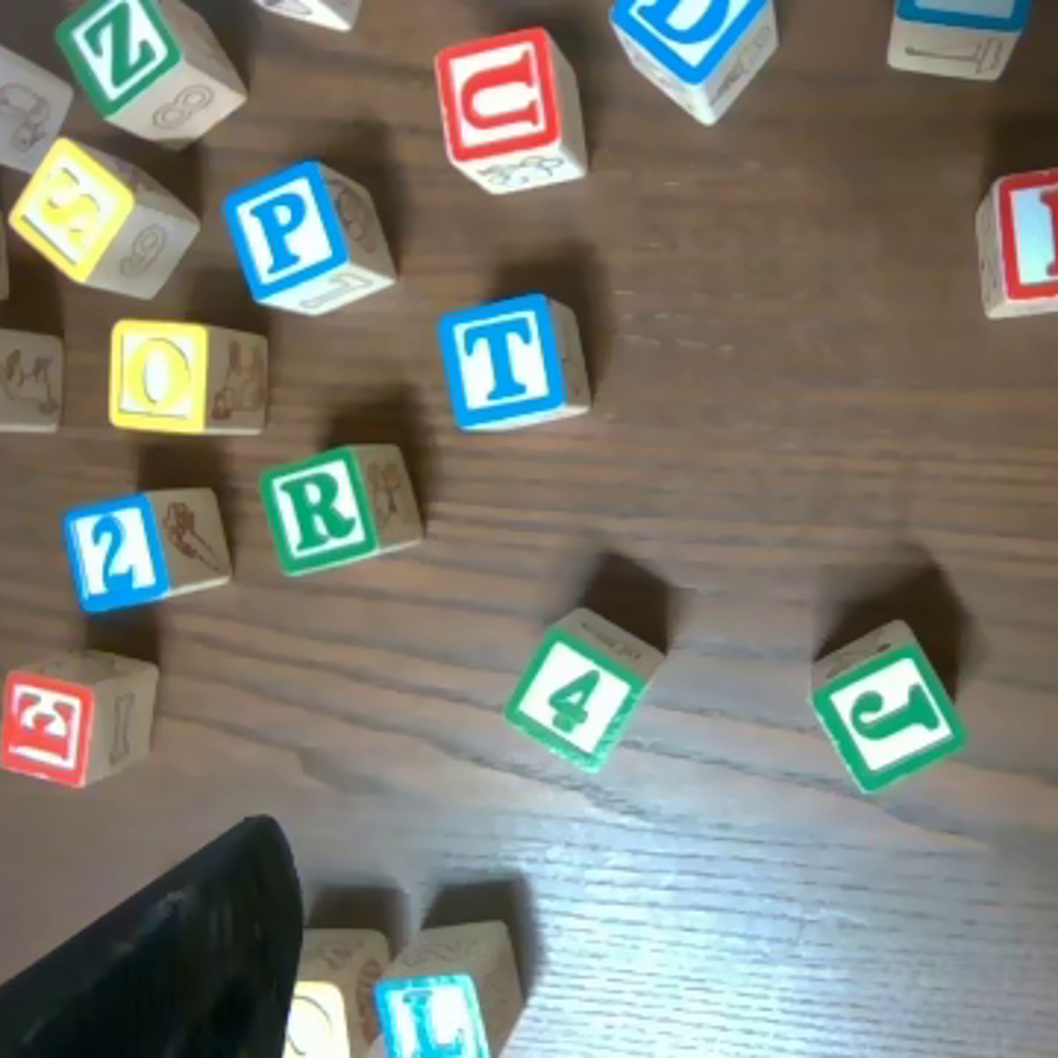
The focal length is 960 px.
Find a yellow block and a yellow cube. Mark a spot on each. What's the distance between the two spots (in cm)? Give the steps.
Yellow block: at (74, 204), depth ≈ 26.3 cm
Yellow cube: at (186, 365), depth ≈ 26.2 cm
Offset in the image plane ≈ 5.6 cm
Depth offset = 26.3 − 26.2 = 0.1 cm
Total distance = √(offset in the image plane² + depth offset²) = √(5.6² + 0.1²) = 5.6 cm
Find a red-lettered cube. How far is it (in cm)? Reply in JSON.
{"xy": [80, 695], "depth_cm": 27.6}
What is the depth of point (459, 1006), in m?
0.263
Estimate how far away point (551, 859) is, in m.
0.288
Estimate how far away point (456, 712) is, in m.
0.289
